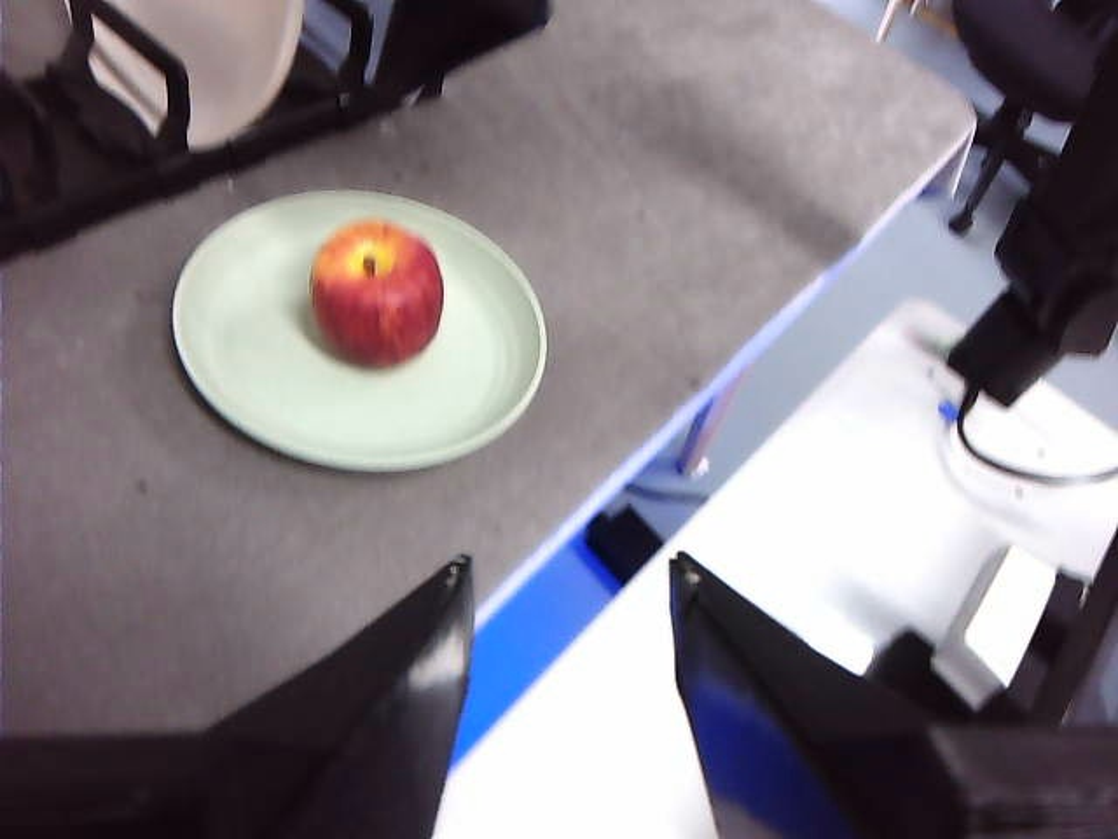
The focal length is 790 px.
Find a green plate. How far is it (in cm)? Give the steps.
Location: (254, 353)
Edge pixels: (173, 330), (544, 330)
Size in pixels = 544 - 173 = 371 px
Physical size ≈ 19.7 cm
Depth = focal length * physical size / size in pixels = 790 * 19.7 / 371 = 41.9 cm
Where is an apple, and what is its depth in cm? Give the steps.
Location: (374, 271)
Edge pixels: (377, 221), (377, 366)
Size in pixels = 366 - 221 = 145 px
Physical size ≈ 7.7 cm
Depth = focal length * physical size / size in pixels = 790 * 7.7 / 145 = 42.0 cm
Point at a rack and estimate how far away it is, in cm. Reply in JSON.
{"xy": [82, 161], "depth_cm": 47.3}
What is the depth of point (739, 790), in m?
0.098
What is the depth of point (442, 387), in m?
0.449
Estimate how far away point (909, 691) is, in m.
0.406
